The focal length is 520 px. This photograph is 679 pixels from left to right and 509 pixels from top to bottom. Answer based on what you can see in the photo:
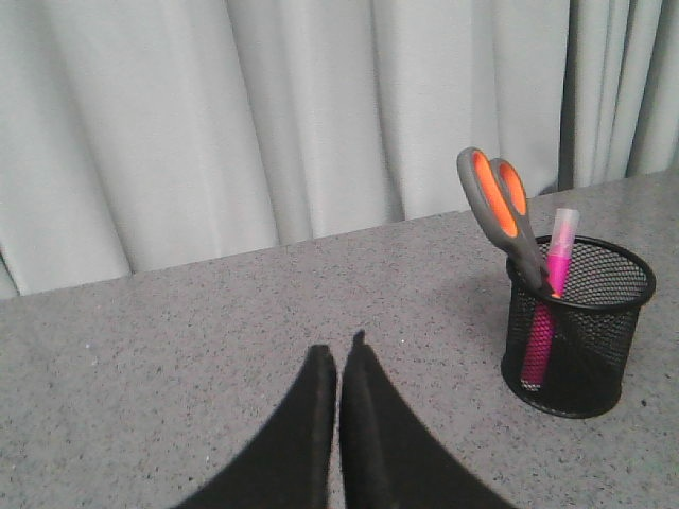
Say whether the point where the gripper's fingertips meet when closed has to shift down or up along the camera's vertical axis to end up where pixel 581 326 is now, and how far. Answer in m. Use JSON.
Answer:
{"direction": "down", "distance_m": 0.024}

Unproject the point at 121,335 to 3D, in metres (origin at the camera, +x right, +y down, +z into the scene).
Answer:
(-0.195, 0.091, 0.469)

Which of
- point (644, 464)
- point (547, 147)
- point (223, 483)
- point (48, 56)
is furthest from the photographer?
point (547, 147)

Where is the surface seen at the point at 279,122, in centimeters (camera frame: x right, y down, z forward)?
(-6.4, -11.7, 55.0)

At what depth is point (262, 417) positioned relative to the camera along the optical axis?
1.237 ft

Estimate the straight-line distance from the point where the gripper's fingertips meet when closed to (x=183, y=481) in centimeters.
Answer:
27.2

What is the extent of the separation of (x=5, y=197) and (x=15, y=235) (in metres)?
0.040

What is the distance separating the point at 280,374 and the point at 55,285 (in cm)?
28.1

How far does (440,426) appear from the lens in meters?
0.360

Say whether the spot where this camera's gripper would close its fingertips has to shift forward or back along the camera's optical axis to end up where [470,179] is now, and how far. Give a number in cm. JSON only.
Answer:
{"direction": "forward", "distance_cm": 22.4}

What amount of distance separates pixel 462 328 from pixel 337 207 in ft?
0.699

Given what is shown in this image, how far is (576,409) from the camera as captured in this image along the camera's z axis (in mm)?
359

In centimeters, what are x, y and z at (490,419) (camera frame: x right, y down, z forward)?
(10.4, 12.8, 36.3)

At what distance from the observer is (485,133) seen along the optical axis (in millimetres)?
603

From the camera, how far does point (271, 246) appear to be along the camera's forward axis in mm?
594

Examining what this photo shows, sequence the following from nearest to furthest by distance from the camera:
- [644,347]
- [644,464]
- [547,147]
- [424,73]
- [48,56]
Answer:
[644,464] → [644,347] → [48,56] → [424,73] → [547,147]

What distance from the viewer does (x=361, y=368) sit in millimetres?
98

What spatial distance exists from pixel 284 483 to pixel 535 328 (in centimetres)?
31.8

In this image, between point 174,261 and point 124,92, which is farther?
point 174,261

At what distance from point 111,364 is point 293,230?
9.72 inches

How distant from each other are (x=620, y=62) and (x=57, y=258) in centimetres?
66.6

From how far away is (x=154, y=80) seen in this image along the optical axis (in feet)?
1.625

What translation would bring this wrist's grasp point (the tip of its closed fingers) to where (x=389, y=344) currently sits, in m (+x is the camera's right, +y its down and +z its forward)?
(0.042, 0.059, 0.320)

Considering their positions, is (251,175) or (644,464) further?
(251,175)

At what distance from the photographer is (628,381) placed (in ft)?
1.264

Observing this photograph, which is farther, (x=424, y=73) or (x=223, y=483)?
(x=424, y=73)

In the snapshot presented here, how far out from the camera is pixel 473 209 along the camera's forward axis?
0.340m
